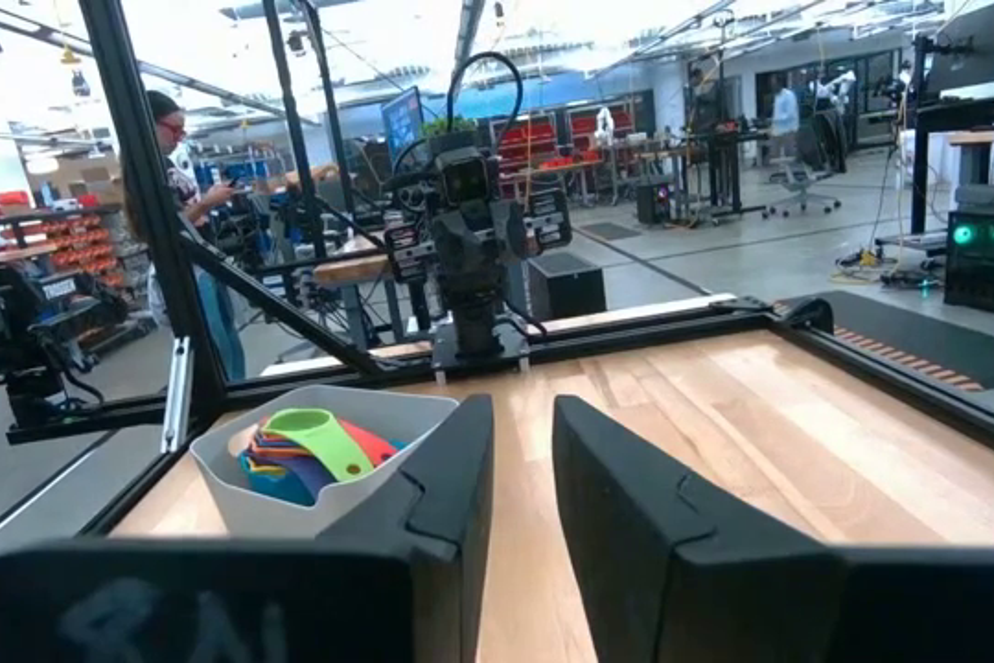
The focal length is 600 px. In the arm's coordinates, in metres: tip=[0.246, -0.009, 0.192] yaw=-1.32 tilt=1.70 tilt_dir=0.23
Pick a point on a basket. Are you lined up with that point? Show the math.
Basket: at (324, 468)
Spot straight below the gripper: below the picture
Error right in the picture ≈ -0.131 m
Error up in the picture ≈ 0.299 m
Picture right, in the arm's axes = (cos(yaw), sin(yaw)) = (cos(-1.32), sin(-1.32)) = (0.248, -0.969)
Picture up, in the arm's axes = (-sin(yaw), cos(yaw)) = (0.969, 0.248)
Move = error right × picture right + error up × picture up = -0.131 × (0.248, -0.969) + 0.299 × (0.969, 0.248) = (0.257, 0.201) m
Target = tip + move = (0.246, -0.009) + (0.257, 0.201) = (0.503, 0.192) m
Distance to move = √(0.257² + 0.201²) = 0.326 m
Lined up (within 0.02 m)? 0.326 ≥ 0.02, so no
